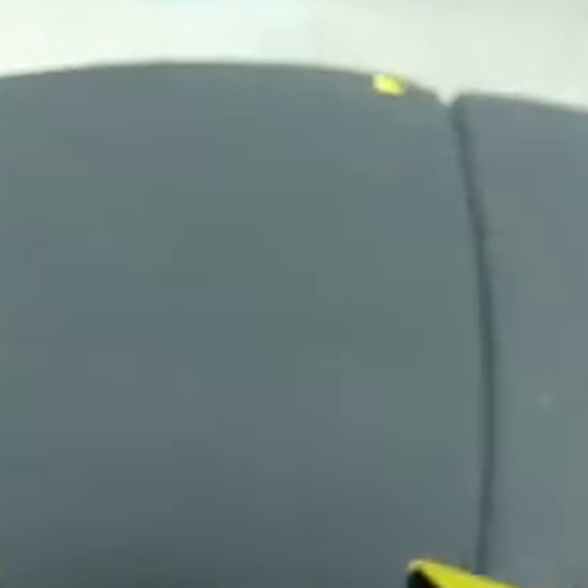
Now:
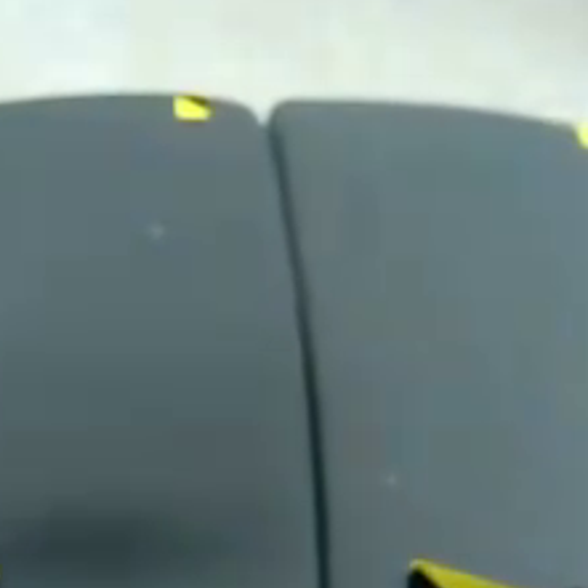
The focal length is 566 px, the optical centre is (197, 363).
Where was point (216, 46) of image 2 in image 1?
hidden
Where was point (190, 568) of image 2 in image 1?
[369, 454]
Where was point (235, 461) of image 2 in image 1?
[420, 361]
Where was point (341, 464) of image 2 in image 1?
[513, 379]
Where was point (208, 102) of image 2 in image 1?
[401, 81]
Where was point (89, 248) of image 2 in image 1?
[301, 176]
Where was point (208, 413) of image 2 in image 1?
[399, 316]
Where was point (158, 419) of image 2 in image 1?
[354, 315]
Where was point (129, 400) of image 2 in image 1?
[329, 296]
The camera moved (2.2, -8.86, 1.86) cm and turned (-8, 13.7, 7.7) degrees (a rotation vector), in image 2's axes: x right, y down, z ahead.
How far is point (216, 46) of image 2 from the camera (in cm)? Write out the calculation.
In image 1: hidden, so can't triangulate
Estimated depth ≈ 120.0 cm
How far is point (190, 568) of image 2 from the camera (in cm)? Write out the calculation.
In image 1: (369, 454)
Lens distortion: too large to triangulate
Estimated depth ≈ 23.1 cm
